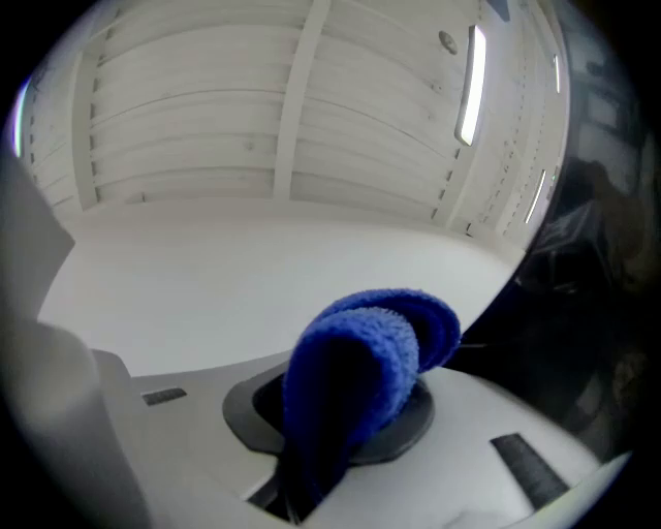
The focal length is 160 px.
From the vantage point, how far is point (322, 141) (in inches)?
39.02

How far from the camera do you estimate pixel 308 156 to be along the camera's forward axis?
1.041 m

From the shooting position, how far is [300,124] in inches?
34.50

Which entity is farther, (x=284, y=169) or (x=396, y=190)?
(x=396, y=190)

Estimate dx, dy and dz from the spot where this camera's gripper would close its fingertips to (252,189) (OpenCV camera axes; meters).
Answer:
(-0.617, -0.655, 0.972)

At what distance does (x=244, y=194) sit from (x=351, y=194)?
91.1 cm

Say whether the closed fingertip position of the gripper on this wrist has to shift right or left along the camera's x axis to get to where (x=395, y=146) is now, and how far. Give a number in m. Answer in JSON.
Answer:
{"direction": "right", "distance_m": 0.563}

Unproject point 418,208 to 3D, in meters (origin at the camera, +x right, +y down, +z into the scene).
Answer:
(1.013, -0.677, 1.624)

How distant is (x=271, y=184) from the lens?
3.599ft

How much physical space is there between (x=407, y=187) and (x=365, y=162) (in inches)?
21.88

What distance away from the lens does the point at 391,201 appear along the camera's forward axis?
148.1 centimetres

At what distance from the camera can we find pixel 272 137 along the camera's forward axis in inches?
35.10

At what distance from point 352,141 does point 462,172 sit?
1.443m

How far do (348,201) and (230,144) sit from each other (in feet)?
3.488

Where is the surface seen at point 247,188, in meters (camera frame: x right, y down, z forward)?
(-0.662, -0.608, 1.062)

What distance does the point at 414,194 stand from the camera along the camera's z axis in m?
1.491

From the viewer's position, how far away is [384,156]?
1.170 metres

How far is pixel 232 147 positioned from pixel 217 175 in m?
0.241

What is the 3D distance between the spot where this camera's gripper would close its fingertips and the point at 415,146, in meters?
1.765

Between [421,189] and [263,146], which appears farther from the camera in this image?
[421,189]

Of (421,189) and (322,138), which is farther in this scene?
(421,189)

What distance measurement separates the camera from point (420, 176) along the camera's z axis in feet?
4.476

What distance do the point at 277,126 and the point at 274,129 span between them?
1.22 inches

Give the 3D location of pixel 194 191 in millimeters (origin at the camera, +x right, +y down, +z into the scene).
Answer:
(-1085, -590, 929)
